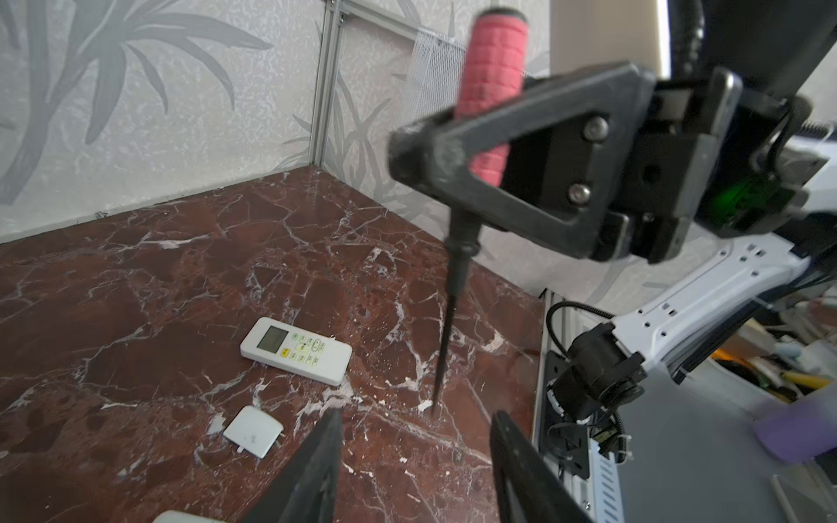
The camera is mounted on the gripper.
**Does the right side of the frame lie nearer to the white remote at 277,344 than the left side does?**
no

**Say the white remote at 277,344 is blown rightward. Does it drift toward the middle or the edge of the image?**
the middle

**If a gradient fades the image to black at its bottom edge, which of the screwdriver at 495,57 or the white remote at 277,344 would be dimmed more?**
the white remote

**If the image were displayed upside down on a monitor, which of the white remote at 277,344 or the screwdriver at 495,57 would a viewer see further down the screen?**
the screwdriver

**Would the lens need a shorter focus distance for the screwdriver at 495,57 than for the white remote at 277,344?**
yes

